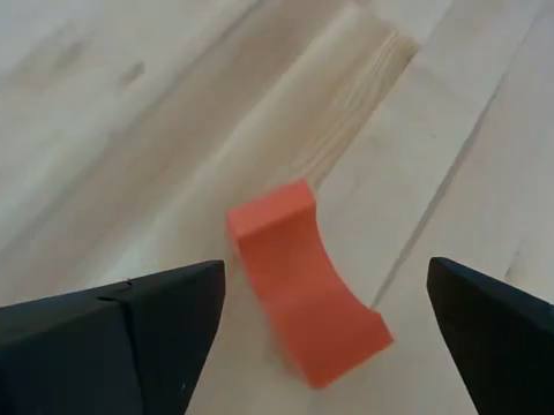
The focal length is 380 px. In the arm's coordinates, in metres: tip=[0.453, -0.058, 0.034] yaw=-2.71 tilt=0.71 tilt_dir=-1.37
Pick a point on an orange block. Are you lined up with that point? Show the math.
Orange block: pixel (306, 301)
Spot straight below the gripper: (310, 286)
Error right in the picture: about -0.001 m
Error up in the picture: about -0.005 m
Picture right, in the arm's axes = (cos(yaw), sin(yaw)) = (cos(-2.71), sin(-2.71)) = (-0.908, -0.418)
Picture up, in the arm's axes = (-sin(yaw), cos(yaw)) = (0.418, -0.908)
Move = error right * picture right + error up * picture up = -0.001 * (-0.908, -0.418) + (-0.005) * (0.418, -0.908) = (-0.001, 0.005) m
New position = tip + move = (0.453, -0.058) + (-0.001, 0.005) = (0.452, -0.053) m
Distance to move = sqrt((-0.001)^2 + 0.005^2) = 0.005 m
Lined up (within 0.02 m)? 0.005 < 0.02, so yes
